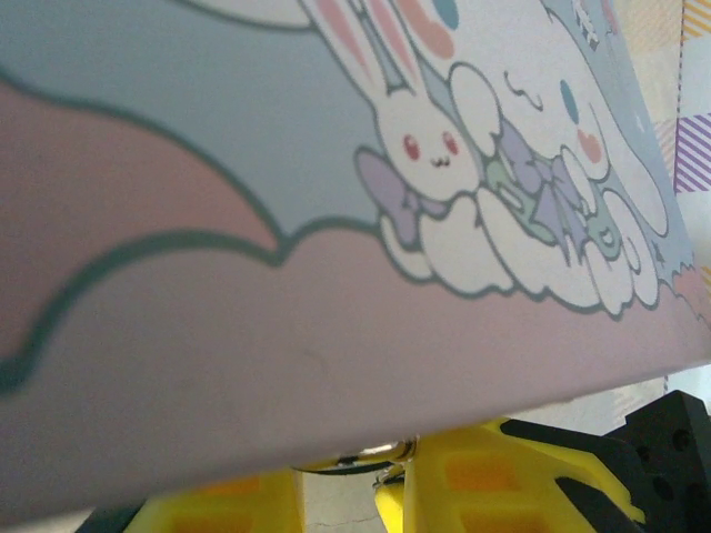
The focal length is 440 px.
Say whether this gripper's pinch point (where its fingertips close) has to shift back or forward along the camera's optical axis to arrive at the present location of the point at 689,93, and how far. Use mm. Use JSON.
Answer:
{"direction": "forward", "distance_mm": 412}

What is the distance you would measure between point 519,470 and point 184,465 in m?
0.052

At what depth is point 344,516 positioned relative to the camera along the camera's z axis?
0.578 feet

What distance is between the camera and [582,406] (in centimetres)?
33.0

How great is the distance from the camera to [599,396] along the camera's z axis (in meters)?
0.352

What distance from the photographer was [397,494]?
119 mm

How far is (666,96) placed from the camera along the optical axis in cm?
42.3

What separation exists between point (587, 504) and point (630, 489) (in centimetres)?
8.5

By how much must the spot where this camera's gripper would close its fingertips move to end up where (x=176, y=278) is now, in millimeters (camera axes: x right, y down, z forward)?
(-19, -34, -46)

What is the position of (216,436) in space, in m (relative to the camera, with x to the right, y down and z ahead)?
(-0.014, 0.018, 0.046)

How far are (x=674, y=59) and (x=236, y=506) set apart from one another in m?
0.566

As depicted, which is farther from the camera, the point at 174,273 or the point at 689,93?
the point at 689,93

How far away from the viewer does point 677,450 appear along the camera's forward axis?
133 millimetres

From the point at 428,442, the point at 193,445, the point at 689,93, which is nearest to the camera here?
the point at 193,445

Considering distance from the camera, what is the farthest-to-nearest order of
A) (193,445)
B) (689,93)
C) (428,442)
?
(689,93)
(428,442)
(193,445)

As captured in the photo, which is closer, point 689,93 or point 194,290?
point 194,290

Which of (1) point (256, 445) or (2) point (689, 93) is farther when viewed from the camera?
(2) point (689, 93)

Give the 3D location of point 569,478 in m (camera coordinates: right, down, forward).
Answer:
(0.032, 0.031, 0.063)

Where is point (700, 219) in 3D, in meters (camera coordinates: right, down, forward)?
(0.409, -0.057, 0.503)

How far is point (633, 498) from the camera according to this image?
11.9cm

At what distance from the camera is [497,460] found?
71mm

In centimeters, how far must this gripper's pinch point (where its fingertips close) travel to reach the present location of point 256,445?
4.9

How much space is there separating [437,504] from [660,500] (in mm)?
103

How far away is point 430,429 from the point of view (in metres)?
0.063
